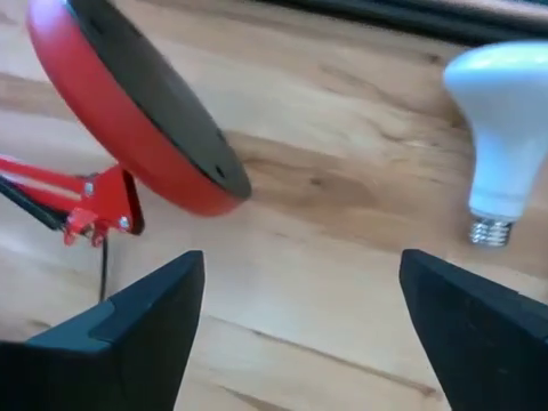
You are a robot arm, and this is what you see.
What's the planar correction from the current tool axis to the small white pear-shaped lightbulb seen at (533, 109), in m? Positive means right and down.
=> [0.126, -0.036]
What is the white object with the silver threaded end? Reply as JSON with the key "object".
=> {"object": "light bulb"}
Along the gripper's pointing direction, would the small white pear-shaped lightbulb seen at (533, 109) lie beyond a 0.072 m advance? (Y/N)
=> Y
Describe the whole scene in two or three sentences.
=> A camera looks down at a light wooden surface, with two dark gripper fingers reaching in from the bottom corners. On the left is a round red object with a dark face, attached to a red jointed arm. On the right lies a white light bulb with a silver screw base.
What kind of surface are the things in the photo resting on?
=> A light wooden surface
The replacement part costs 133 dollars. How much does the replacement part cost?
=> The replacement part costs 133 dollars.
